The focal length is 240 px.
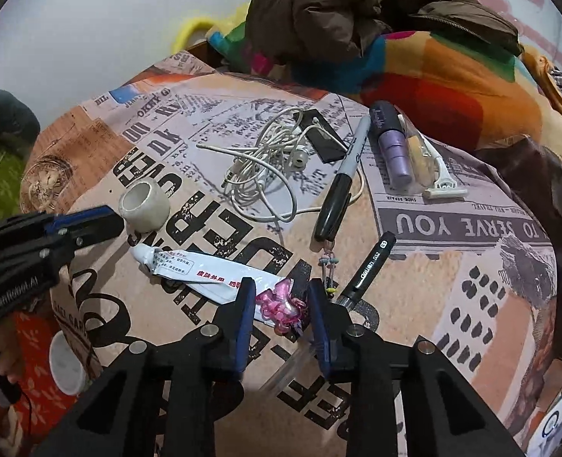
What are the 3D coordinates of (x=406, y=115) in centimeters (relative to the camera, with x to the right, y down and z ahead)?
(16.4, -14.7, 24.9)

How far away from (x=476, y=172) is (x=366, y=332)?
0.642ft

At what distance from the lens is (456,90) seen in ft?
0.635

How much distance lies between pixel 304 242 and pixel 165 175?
0.139 m

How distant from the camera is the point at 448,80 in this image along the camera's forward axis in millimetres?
197

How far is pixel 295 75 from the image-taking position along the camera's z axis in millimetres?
342

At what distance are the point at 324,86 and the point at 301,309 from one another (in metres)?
0.329

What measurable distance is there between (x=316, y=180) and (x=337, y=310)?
101 mm

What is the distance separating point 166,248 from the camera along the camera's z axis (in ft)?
0.491

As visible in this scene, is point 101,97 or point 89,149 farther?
point 101,97

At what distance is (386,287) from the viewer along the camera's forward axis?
4.80 inches

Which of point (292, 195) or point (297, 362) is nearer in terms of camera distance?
point (297, 362)

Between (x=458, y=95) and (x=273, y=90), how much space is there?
236 millimetres

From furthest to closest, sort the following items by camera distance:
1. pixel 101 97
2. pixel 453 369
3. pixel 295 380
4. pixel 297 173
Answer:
1. pixel 101 97
2. pixel 297 173
3. pixel 295 380
4. pixel 453 369

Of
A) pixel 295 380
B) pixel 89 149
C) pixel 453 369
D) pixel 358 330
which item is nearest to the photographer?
pixel 453 369

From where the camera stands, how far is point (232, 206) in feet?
0.533

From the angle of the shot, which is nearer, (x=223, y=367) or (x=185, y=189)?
(x=223, y=367)

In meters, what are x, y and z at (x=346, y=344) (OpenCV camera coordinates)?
(0.022, 0.040, 0.072)

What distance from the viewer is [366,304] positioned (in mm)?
119

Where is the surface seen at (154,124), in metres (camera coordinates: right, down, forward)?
(-0.165, -0.137, 0.255)

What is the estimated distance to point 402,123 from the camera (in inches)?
6.35

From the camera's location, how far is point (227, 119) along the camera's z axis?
22.4cm

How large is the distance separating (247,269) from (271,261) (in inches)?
0.60
